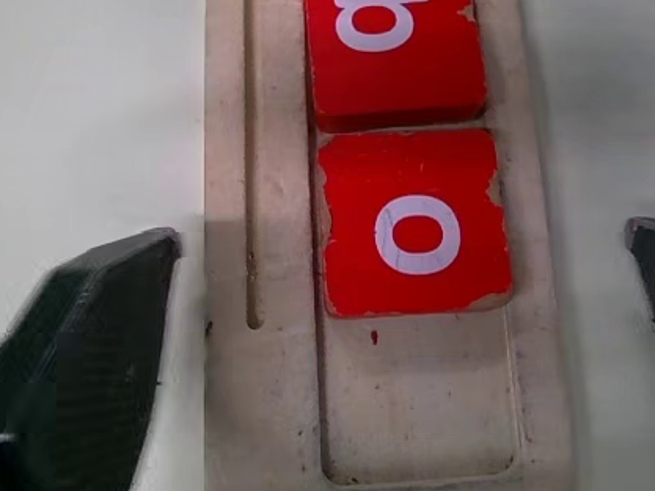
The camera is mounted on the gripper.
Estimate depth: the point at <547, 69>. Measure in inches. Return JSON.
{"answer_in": 5.2}
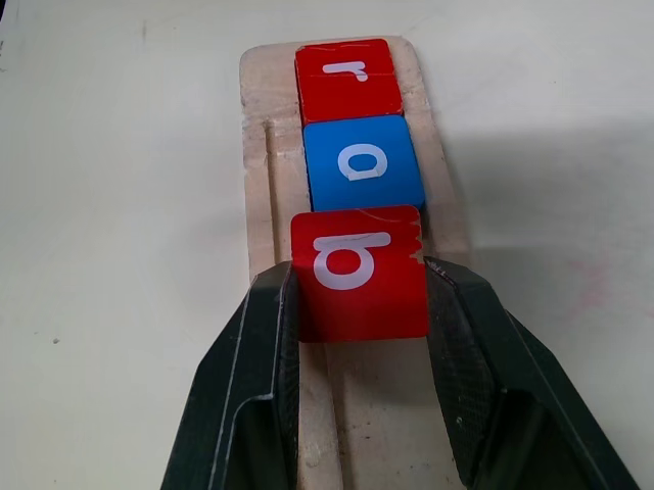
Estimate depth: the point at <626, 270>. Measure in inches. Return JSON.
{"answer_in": 4.9}
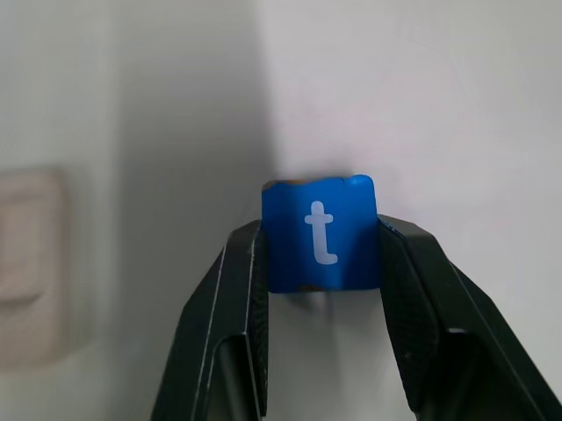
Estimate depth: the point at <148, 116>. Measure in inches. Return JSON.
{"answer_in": 5.2}
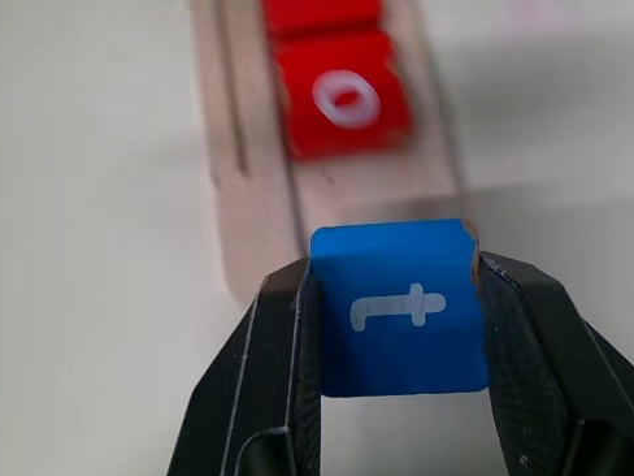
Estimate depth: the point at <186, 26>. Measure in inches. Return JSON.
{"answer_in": 6.3}
